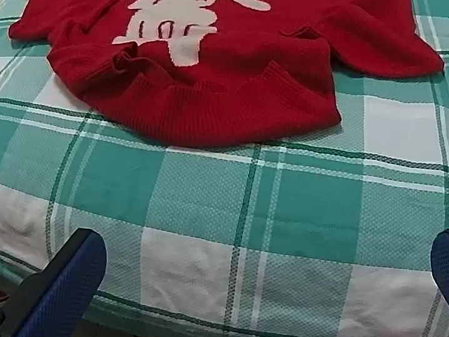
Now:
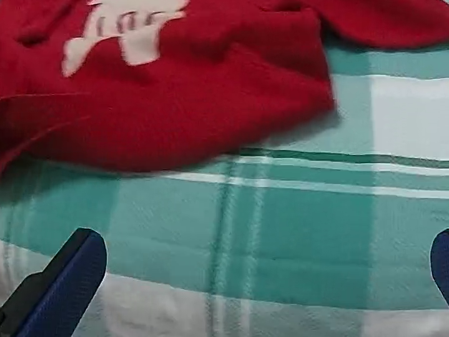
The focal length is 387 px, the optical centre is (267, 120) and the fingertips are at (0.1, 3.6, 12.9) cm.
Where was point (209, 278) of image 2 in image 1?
[236, 234]
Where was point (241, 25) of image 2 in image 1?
[268, 46]
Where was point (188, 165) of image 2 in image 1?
[222, 148]
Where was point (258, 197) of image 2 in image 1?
[278, 176]
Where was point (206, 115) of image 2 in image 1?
[240, 112]
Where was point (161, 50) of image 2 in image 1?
[200, 57]
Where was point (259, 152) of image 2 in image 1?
[278, 144]
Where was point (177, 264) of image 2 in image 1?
[211, 223]
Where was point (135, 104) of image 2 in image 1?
[180, 97]
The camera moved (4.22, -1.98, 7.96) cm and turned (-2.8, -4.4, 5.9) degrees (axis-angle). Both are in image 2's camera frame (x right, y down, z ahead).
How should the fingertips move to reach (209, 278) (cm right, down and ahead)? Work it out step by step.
Same point in image 1: (236, 234)
Lens distortion: large, but it has little effect on this depth
Without the rotation = (236, 234) rotated by (2.8, 4.4, -5.9) degrees = (277, 215)
Parallax in x = 277 − 209 = 68 px
Pixels from centre = 277 − 267 = 10 px
Depth = (focal length × move right − pixels from centre × move ahead) ÷ parallax = (387 × 4.22 − 10 × 7.96) ÷ 68 = (1633.14 − 79.6) ÷ 68 = 1553.54 ÷ 68 = 22.8 cm
Right of the camera ≈ -3.6 cm
Down from the camera ≈ 9.9 cm
From the fingertips = (right, down, depth) − fingertips = (-3.6, 9.9, 22.8) − (0.1, 3.6, 12.9) = (-3.7, 6.3, 9.9) cm
Between the fingers? no
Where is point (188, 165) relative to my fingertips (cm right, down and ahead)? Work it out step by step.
Same point in image 1: (222, 148)
Lens distortion: small
Without the rotation = (222, 148) rotated by (2.8, 4.4, -5.9) degrees = (254, 132)
Parallax in x = 254 − 188 = 66 px
Pixels from centre = 254 − 267 = -13 px
Depth = (focal length × move right − pixels from centre × move ahead) ÷ parallax = (387 × 4.22 − (-13) × 7.96) ÷ 66 = (1633.14 − (-103.48)) ÷ 66 = 1736.62 ÷ 66 = 26.3 cm
Right of the camera = (x − centre x) × depth ÷ focal length = (188 − 267) × 26.3 ÷ 387 = -5.4 cm
Down from the camera = (y − centre y) × depth ÷ focal length = (165 − 120) × 26.3 ÷ 387 = 3.1 cm
From the fingertips = (right, down, depth) − fingertips = (-5.4, 3.1, 26.3) − (0.1, 3.6, 12.9) = (-5.5, -0.5, 13.4) cm
Between the fingers? no
